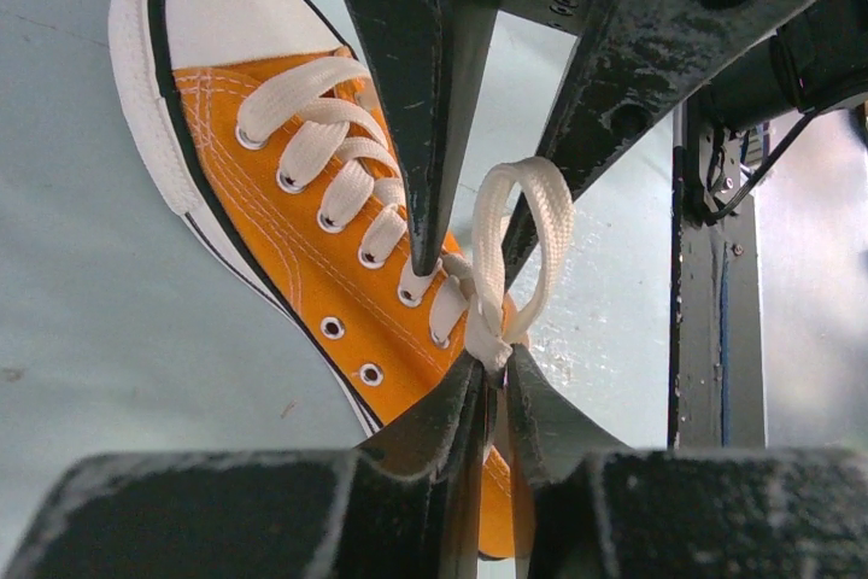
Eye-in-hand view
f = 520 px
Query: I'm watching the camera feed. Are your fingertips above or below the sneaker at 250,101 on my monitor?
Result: below
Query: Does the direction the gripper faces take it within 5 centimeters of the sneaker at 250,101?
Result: no
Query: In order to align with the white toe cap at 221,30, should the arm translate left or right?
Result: left
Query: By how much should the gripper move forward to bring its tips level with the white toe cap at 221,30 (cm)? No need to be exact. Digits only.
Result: 8
